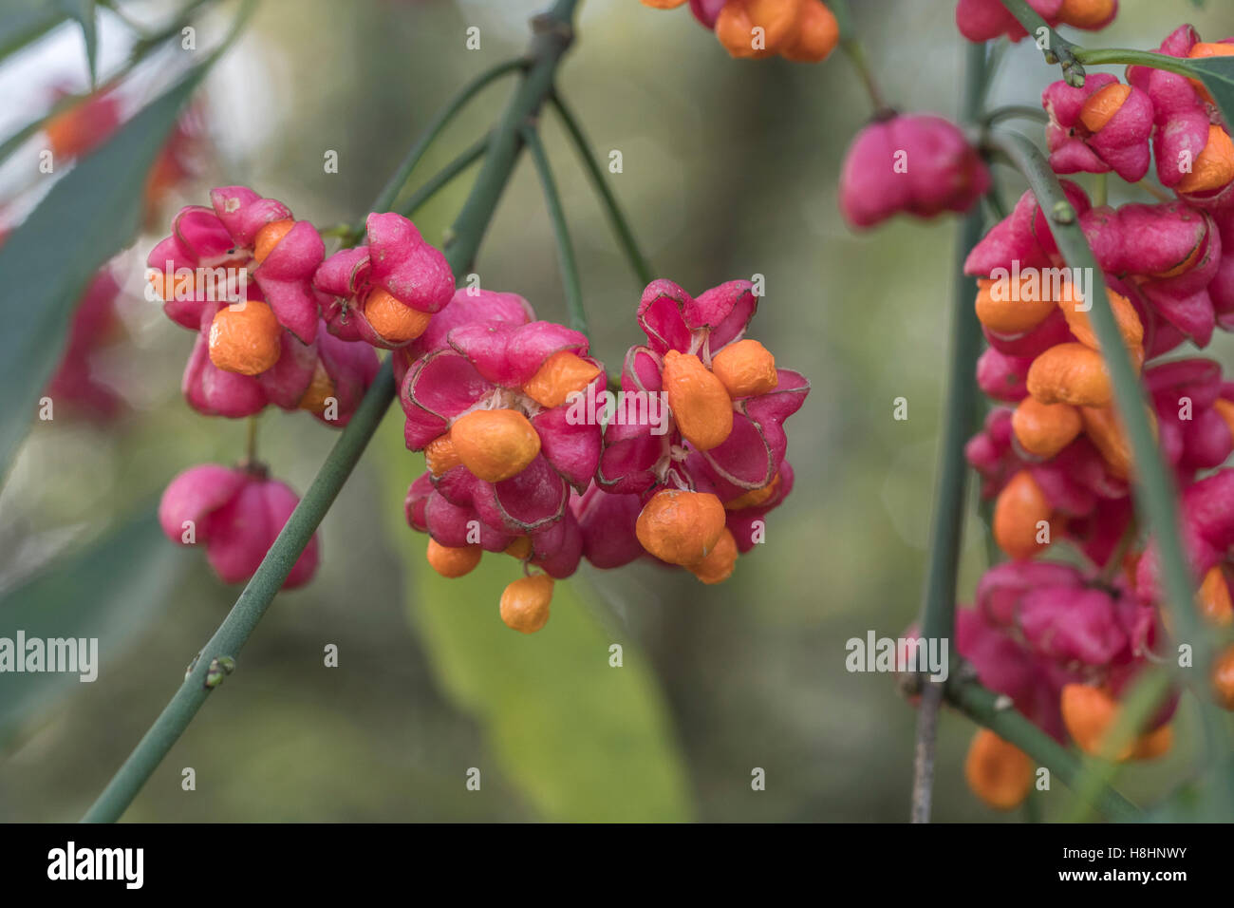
depth of the green stem at 949,464 relative to the cluster of pink fruit at 474,404, how much more I'd say 3 centimetres.
Which is further off, the point at 246,225 or the point at 273,501? The point at 273,501, by depth.
I'd like to know which is nearer the camera: the orange aril at 698,401 or the point at 125,614. the orange aril at 698,401
